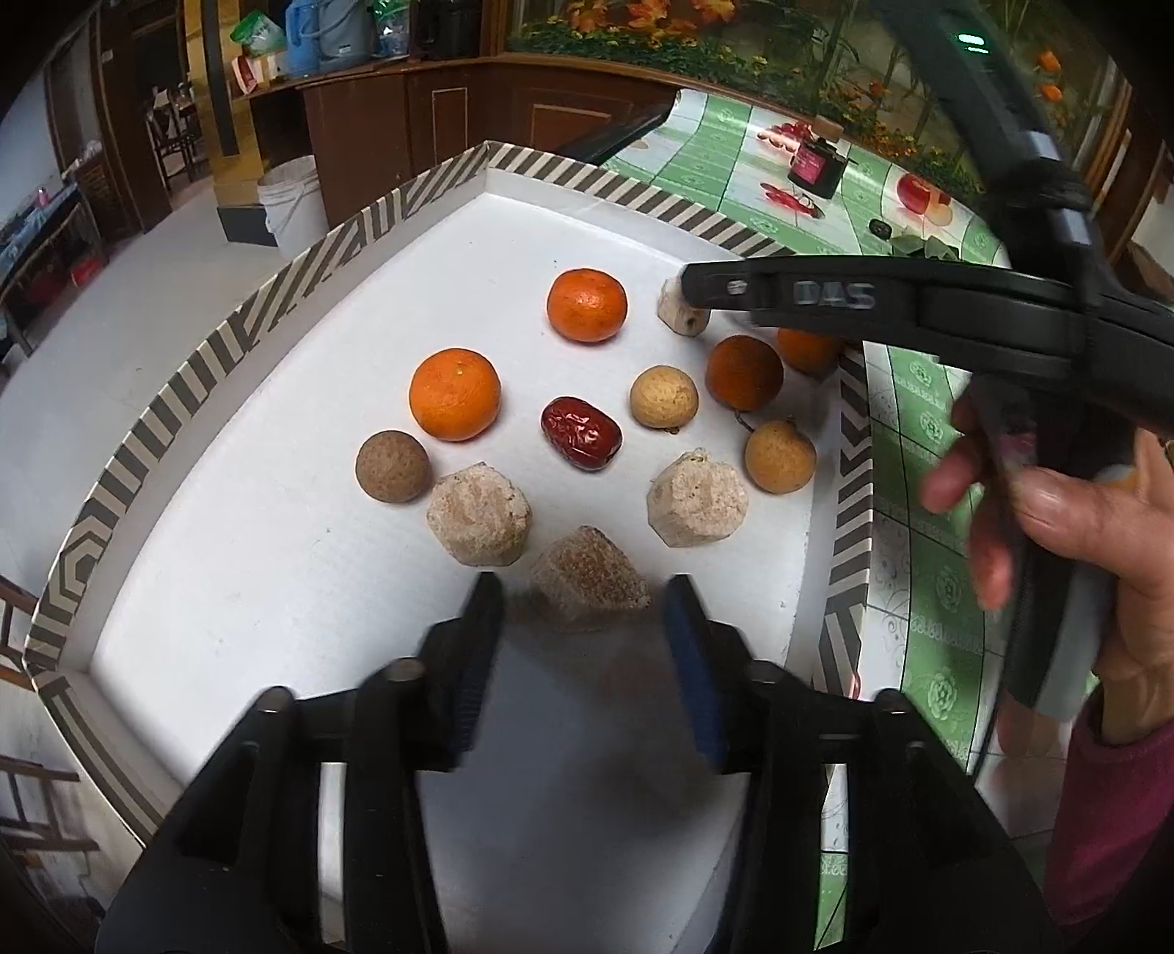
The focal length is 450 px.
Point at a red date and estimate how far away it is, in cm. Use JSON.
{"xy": [580, 432], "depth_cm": 14.3}
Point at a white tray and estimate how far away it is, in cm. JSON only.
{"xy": [226, 561], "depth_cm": 11.2}
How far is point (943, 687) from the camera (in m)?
0.128
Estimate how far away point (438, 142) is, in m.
1.021
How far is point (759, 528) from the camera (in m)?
0.152
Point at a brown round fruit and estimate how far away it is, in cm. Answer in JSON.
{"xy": [393, 468], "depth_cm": 12.4}
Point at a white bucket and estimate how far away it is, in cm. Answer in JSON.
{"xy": [287, 190], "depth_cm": 110.7}
